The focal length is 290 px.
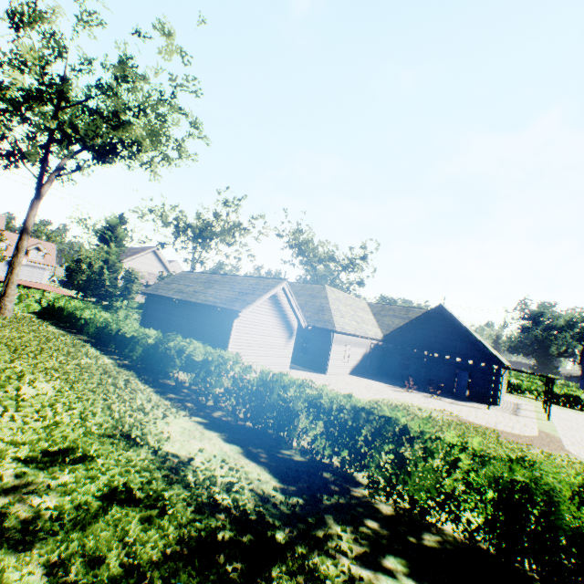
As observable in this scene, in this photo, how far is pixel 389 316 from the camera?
33.6 meters

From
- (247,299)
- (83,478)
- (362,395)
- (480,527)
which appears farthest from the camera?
(362,395)

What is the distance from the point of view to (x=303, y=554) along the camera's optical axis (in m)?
4.20

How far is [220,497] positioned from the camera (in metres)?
5.00

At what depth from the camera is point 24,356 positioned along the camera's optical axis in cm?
966

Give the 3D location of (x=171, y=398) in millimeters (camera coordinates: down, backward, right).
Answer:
(3518, -9664, -4002)

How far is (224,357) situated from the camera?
36.4 feet

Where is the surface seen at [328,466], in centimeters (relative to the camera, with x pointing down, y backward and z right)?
(440, -735, 93)

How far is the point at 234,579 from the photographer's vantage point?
3316 mm

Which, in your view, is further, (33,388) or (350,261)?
(350,261)

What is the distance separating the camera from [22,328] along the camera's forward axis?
584 inches

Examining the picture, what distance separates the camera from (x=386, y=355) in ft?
97.6

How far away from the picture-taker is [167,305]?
1939 cm

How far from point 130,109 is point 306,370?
71.6ft

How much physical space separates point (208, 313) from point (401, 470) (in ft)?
42.1

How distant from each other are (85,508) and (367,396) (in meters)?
15.7

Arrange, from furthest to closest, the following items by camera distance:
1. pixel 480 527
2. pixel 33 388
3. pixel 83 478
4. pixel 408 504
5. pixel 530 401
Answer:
1. pixel 530 401
2. pixel 33 388
3. pixel 408 504
4. pixel 480 527
5. pixel 83 478

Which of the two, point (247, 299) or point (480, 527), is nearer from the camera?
point (480, 527)

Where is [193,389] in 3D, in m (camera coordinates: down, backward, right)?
(3.59, -10.78, -3.62)

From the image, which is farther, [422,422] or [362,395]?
[362,395]

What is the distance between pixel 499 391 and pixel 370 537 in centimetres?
2505

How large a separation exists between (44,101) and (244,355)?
823 inches

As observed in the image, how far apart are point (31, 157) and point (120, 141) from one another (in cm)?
870
